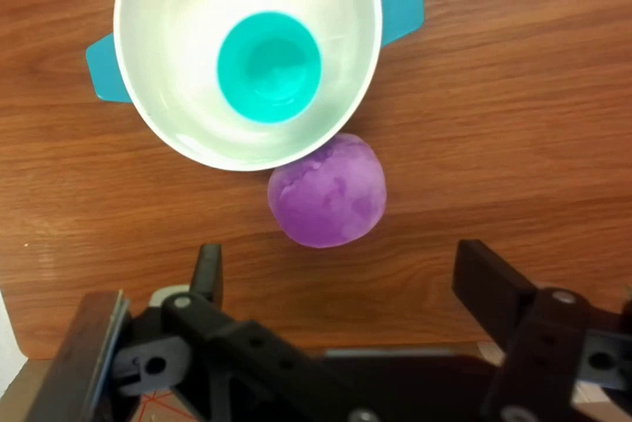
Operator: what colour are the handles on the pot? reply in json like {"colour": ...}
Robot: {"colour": "blue"}
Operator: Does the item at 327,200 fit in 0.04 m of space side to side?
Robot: No
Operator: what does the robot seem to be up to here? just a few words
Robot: moving objects into or out of a pot
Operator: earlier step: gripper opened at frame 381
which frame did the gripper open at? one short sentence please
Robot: the gripper opened at frame 381.
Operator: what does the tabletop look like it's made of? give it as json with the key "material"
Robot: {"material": "wood"}
